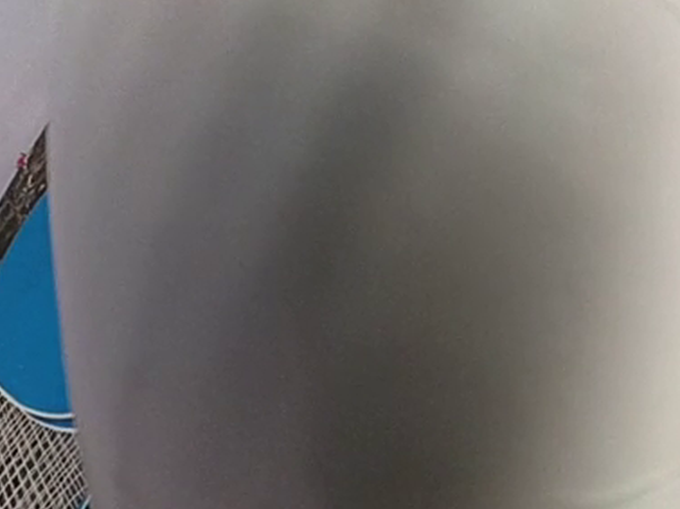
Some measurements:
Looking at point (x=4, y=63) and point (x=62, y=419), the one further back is point (x=4, y=63).
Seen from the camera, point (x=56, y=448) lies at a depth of 341 millimetres.
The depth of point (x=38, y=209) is 407 millimetres.
